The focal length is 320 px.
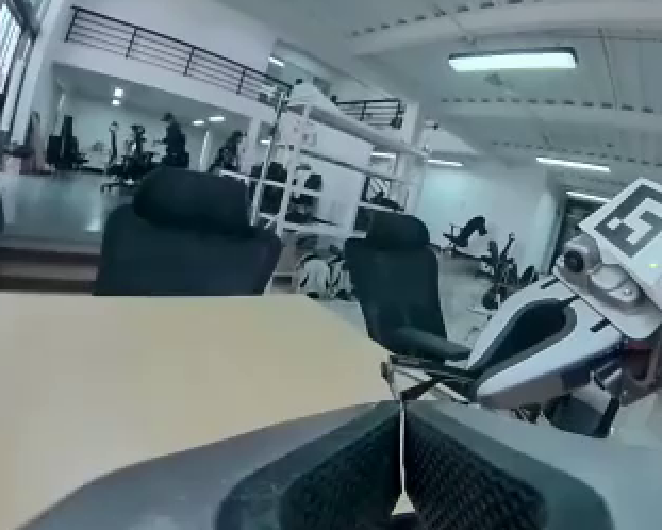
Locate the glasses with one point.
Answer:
(420, 384)

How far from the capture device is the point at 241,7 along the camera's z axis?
2.618m

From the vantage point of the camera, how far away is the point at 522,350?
0.726 feet

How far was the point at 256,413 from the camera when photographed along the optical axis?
42.9cm

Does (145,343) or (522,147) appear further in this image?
(522,147)

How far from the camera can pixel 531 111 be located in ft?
10.891

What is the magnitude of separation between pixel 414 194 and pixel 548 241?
86.27 inches

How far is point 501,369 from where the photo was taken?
0.620ft

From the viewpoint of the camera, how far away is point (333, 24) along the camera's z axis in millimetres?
3012

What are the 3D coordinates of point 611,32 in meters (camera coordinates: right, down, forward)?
(2.096, -1.828, 1.522)

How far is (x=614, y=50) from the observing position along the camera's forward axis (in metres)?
1.695

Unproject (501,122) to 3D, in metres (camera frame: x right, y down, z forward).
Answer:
(2.359, -2.045, 3.862)

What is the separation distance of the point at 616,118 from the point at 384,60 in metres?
2.931

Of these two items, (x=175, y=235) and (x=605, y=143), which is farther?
(x=605, y=143)

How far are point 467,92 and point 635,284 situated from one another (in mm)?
4556

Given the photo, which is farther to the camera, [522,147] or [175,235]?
[522,147]

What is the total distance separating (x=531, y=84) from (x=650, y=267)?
13.085ft

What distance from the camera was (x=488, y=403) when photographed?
185 mm
